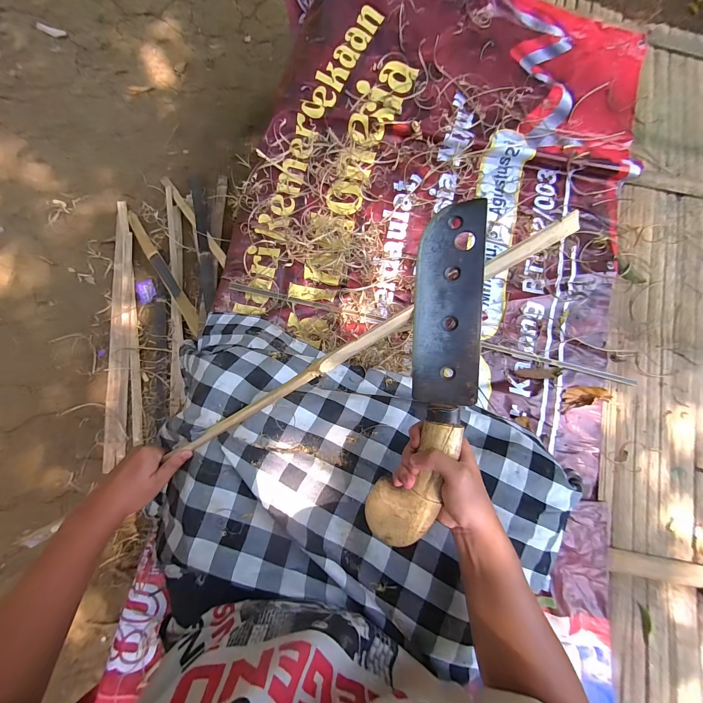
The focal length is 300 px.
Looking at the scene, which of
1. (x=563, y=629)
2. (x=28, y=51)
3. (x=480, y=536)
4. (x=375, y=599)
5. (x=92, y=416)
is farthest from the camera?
(x=28, y=51)

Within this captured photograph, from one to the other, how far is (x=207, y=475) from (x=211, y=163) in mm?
1188

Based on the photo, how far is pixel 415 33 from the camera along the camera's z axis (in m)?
0.731

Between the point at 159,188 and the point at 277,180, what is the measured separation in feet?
2.241

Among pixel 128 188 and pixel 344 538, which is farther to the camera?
pixel 128 188

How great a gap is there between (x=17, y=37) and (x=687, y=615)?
2.572 metres

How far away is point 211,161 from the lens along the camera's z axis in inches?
44.29

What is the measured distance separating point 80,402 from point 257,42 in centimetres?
154.9

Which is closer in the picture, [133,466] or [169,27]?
[133,466]

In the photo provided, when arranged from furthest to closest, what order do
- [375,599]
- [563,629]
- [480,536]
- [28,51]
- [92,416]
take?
[28,51]
[92,416]
[563,629]
[375,599]
[480,536]

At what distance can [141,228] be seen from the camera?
3.439 feet

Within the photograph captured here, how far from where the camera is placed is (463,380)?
31.1cm

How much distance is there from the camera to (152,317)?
1038 millimetres

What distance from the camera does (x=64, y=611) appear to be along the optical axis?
0.311 metres

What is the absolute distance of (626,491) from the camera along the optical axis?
60.4 centimetres

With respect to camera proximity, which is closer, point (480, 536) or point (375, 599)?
point (480, 536)

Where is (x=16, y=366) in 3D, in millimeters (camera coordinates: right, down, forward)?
(-1171, 52, 1039)

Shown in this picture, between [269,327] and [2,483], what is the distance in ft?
3.887

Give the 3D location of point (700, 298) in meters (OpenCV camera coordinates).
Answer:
(0.808, -0.122, 0.688)

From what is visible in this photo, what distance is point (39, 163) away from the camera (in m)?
1.073

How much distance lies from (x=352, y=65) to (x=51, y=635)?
3.591 feet

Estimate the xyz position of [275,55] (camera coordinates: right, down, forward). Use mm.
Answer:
(-313, -1221, 1228)

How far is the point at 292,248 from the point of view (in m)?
0.636
